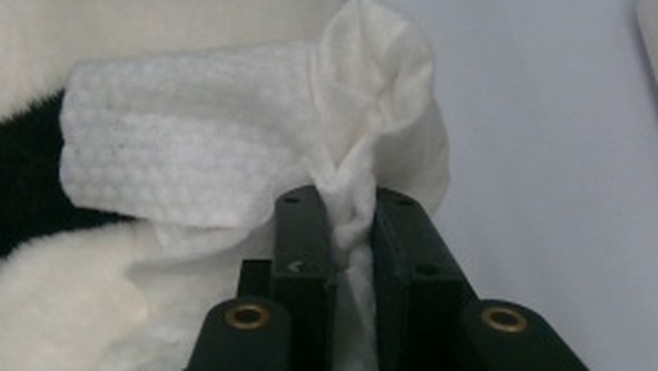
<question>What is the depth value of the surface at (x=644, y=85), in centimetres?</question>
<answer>26.7 centimetres</answer>
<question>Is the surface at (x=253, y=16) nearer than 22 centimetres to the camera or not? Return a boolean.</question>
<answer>true</answer>
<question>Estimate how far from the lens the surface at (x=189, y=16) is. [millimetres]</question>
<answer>130 millimetres</answer>
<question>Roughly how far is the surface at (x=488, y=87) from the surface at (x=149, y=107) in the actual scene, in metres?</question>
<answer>0.202 metres</answer>
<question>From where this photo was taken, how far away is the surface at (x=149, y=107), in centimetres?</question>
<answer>9.6 centimetres</answer>
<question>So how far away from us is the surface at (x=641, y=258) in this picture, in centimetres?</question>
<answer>22.7 centimetres</answer>
